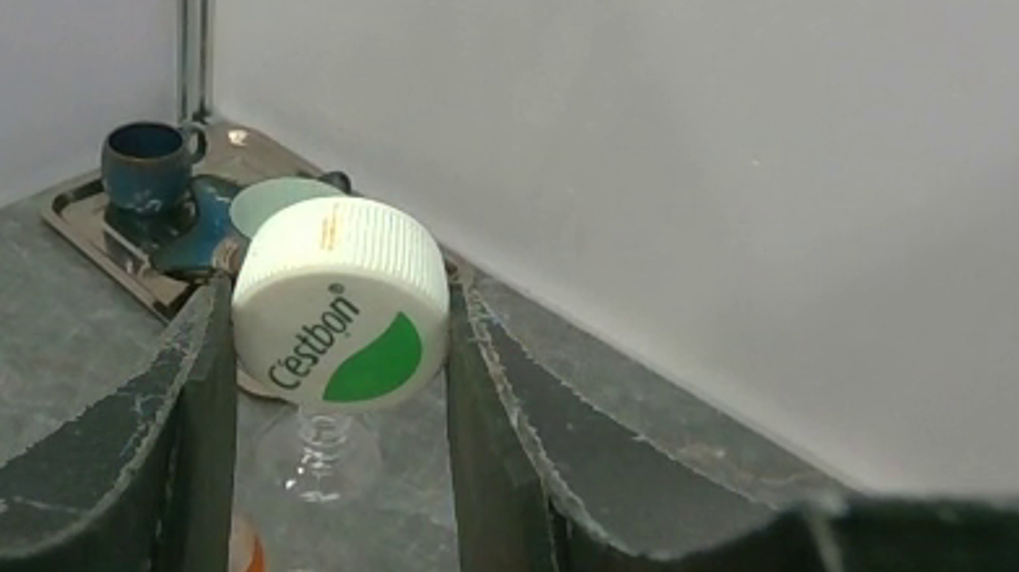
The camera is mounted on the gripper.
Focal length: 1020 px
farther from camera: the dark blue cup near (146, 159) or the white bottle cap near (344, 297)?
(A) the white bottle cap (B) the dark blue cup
(B)

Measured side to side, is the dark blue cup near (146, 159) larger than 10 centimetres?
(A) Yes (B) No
(B)

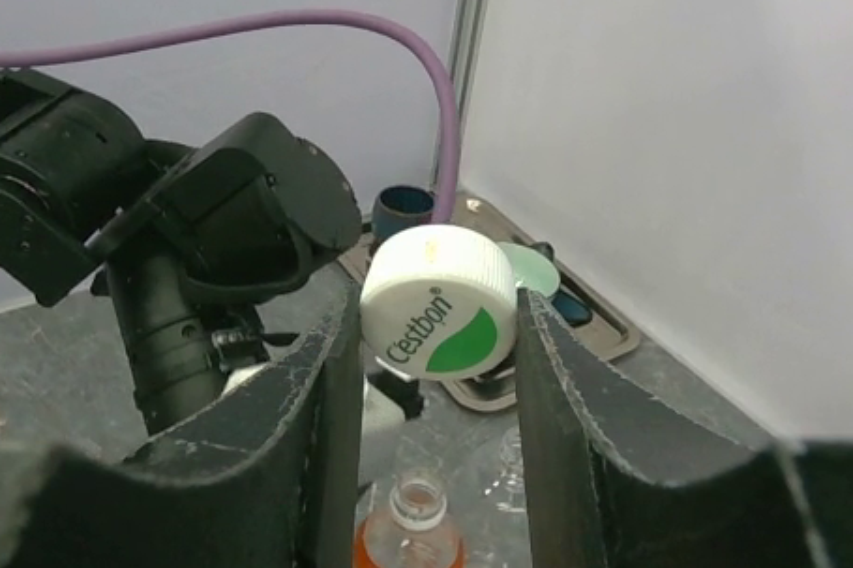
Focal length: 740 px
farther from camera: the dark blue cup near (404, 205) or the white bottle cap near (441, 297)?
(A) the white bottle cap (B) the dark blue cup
(B)

